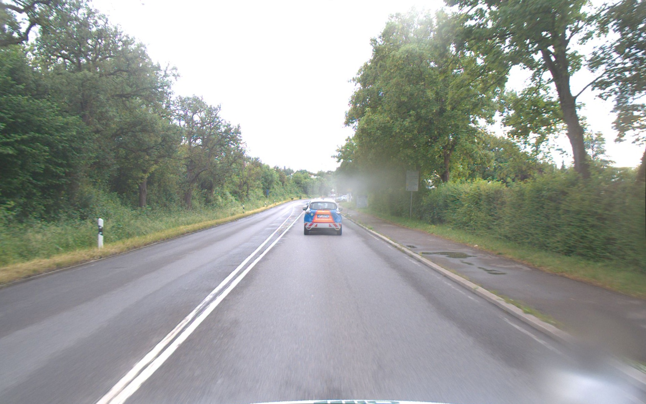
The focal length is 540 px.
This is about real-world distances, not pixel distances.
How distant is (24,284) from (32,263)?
2.74 metres

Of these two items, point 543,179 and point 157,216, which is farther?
point 157,216

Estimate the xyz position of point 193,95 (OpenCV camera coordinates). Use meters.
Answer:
(-11.33, -8.28, 45.55)

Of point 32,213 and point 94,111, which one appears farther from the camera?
point 94,111

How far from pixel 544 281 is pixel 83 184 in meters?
19.5

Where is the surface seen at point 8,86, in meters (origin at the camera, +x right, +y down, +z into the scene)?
(-11.09, -3.73, 18.87)

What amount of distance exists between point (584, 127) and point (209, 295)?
14169 mm

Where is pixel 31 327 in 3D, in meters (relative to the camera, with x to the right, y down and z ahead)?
(-3.49, 1.45, 6.39)

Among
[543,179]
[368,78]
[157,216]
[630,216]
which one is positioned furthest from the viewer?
[368,78]

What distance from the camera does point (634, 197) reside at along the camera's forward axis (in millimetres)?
11234

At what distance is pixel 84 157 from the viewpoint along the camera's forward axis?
22.2 m

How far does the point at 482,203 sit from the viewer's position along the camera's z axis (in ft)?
69.7

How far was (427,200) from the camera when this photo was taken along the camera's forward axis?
29.4 metres

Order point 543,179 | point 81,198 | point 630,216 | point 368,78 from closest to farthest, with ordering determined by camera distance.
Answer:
1. point 630,216
2. point 543,179
3. point 81,198
4. point 368,78

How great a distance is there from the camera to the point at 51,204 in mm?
21298

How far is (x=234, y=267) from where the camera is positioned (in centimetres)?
1157

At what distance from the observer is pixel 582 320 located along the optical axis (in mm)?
6625

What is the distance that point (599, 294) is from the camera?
829cm

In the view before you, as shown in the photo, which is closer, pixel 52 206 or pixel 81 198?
pixel 52 206

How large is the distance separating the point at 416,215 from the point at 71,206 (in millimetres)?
19424

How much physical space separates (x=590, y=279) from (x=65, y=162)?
18722 millimetres

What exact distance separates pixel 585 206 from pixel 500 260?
248 centimetres

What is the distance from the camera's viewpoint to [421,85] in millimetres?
29256
